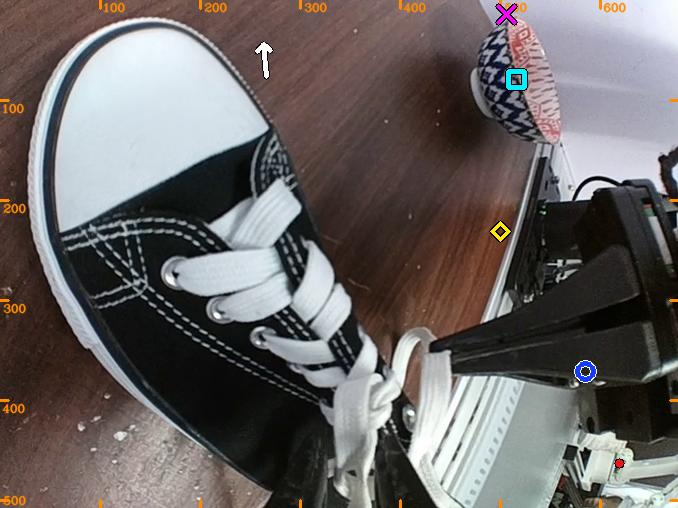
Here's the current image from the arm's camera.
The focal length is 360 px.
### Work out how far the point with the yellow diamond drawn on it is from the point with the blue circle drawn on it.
22.0 cm

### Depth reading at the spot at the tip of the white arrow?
14.3 cm

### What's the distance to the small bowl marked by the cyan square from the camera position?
21.0 cm

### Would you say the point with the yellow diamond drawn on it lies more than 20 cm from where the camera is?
Yep

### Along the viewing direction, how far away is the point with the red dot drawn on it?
61.2 cm

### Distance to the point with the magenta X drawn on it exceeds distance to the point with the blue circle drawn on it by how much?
23.1 cm

